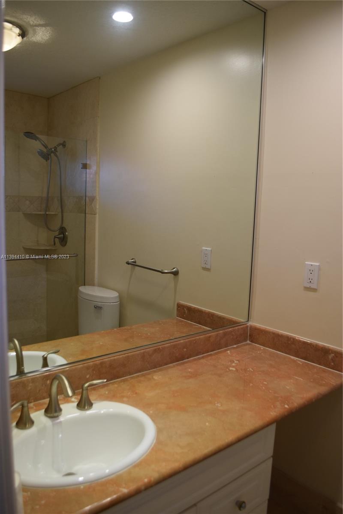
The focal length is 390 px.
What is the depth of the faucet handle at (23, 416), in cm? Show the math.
Edges: (17, 402), (26, 429)
True size ≈ 8.5 cm
Size in the image = √((26 − 17)² + (429 − 402)²) = 28 px
Distance = focal length × true size / size in the image = 390 × 8.5 / 28 = 118.4 cm
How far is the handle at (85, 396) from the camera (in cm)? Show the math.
Edges: (98, 379), (80, 410)
True size ≈ 11.9 cm
Size in the image = √((98 − 80)² + (410 − 379)²) = 36 px
Distance = focal length × true size / size in the image = 390 × 11.9 / 36 = 128.9 cm
